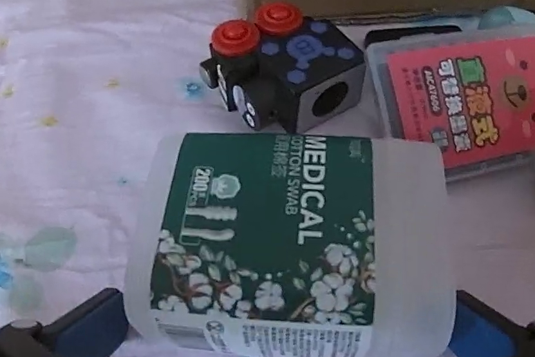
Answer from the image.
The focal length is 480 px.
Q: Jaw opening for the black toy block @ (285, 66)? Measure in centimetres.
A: 5.4 centimetres
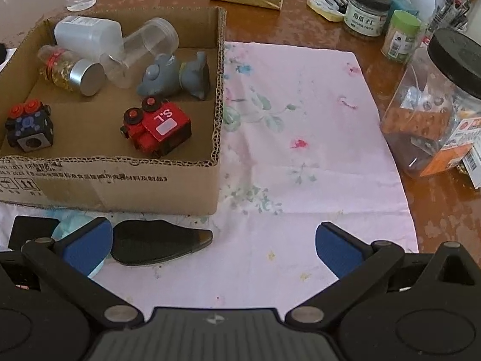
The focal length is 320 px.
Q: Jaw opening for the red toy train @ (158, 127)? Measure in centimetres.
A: 5.4 centimetres
